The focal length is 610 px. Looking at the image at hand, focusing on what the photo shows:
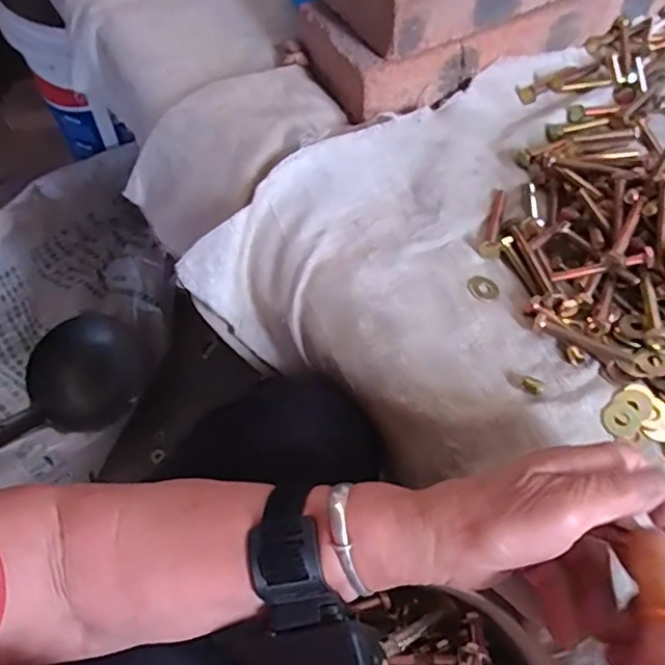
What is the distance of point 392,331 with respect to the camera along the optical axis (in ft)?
1.308

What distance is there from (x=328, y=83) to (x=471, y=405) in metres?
0.298

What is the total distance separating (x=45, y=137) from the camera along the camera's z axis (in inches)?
45.99

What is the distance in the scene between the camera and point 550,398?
0.378 meters

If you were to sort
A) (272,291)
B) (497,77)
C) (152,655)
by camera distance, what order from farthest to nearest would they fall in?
(497,77), (272,291), (152,655)

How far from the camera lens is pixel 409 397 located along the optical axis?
1.255ft

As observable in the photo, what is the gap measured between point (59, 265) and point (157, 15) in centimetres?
59.3

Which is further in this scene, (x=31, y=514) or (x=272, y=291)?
(x=272, y=291)

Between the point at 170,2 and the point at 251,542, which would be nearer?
the point at 251,542

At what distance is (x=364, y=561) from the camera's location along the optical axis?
0.288 m

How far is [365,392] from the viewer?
390 mm

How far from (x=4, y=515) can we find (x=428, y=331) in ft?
0.864

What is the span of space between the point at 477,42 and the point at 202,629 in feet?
1.493

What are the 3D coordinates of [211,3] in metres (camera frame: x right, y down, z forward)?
(-0.116, -0.314, 0.581)

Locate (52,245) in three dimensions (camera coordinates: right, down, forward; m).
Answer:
(-0.469, -0.145, 1.020)

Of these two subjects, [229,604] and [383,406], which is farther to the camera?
[383,406]

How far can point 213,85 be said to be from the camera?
1.594 feet

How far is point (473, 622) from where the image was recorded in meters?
0.406

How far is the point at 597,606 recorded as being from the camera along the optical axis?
31.0cm

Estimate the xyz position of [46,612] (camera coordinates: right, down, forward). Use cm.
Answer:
(-14.3, 14.0, 30.4)

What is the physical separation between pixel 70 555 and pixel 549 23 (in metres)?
0.519

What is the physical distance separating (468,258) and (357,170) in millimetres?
106

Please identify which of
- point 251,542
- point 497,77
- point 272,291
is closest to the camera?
point 251,542
